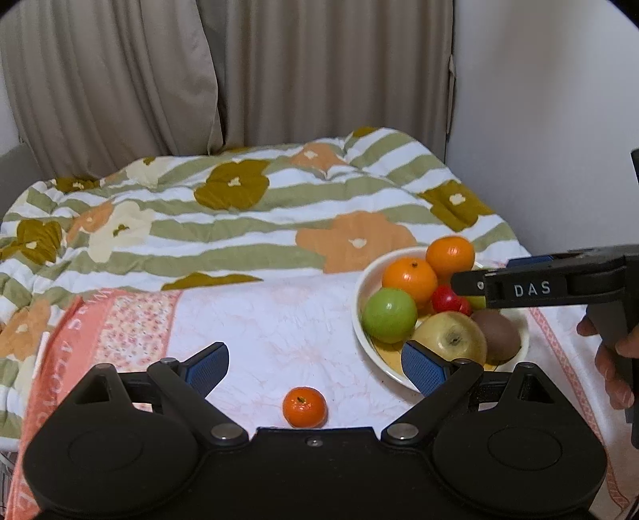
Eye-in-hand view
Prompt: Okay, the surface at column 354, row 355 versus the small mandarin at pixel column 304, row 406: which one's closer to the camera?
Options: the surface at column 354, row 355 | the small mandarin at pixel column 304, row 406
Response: the small mandarin at pixel column 304, row 406

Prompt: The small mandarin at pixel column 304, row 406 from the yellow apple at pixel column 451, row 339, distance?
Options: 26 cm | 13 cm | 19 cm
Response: 13 cm

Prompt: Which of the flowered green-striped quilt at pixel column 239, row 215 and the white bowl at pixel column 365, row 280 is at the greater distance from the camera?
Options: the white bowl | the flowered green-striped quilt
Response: the flowered green-striped quilt

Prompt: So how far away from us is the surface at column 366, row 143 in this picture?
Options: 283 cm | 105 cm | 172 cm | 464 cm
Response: 105 cm

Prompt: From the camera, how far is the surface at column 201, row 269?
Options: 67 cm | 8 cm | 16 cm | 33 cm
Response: 67 cm

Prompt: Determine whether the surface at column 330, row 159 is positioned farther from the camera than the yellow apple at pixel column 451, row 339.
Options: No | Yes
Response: Yes

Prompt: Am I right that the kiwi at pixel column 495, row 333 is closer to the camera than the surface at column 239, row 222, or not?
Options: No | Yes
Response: Yes

